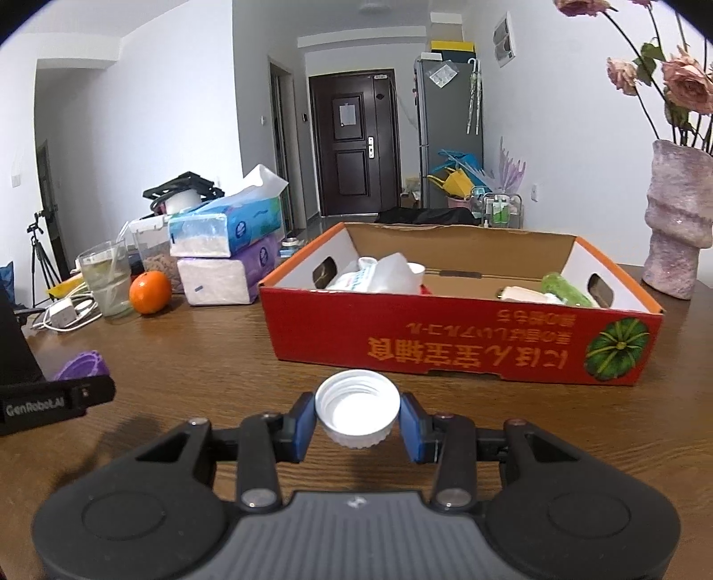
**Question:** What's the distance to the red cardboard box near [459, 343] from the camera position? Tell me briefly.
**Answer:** Estimated at 23.5 cm.

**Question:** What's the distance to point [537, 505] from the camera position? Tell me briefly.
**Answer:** Estimated at 4.9 cm.

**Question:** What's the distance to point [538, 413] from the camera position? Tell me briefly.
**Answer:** Estimated at 20.9 cm.

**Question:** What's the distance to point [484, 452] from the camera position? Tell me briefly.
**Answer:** Estimated at 8.8 cm.

